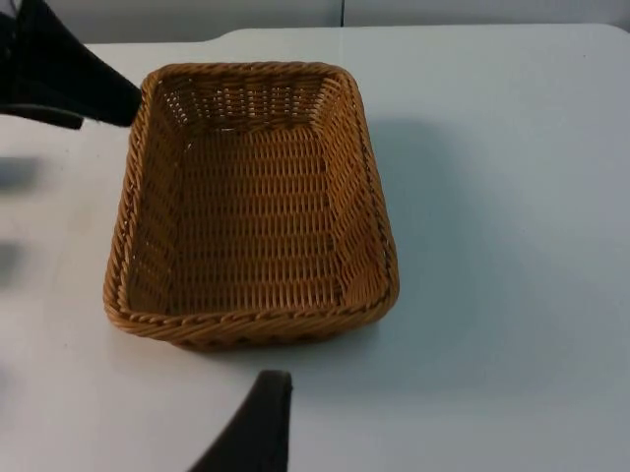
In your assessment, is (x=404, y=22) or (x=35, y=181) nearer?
(x=35, y=181)

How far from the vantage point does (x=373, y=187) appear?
477 mm

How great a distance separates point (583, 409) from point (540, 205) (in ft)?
0.669

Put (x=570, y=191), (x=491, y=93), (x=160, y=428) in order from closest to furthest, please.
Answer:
(x=160, y=428) < (x=570, y=191) < (x=491, y=93)

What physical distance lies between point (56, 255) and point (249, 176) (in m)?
0.182

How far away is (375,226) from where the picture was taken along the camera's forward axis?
449 millimetres

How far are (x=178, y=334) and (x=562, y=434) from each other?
266 millimetres

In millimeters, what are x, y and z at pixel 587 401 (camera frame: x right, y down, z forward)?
(191, 104, 424)

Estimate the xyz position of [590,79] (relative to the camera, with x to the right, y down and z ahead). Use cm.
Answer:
(31.2, -19.8, 68.6)

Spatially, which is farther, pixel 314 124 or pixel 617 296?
pixel 314 124

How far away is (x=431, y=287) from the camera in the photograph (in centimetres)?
49.0

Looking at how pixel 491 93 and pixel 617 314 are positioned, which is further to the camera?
pixel 491 93

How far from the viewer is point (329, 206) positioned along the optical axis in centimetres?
54.0

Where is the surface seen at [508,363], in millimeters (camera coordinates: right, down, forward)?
(143, 81, 444)

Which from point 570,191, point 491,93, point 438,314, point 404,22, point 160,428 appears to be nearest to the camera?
point 160,428

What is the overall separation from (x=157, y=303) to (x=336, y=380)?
0.479 feet

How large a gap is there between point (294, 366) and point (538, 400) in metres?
0.174

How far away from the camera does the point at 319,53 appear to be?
2.355 ft

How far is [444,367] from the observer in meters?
0.441

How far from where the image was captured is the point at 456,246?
0.519 meters

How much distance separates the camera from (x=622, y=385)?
1.419 feet

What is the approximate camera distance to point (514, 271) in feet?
1.644

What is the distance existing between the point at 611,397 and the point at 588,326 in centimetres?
6.0
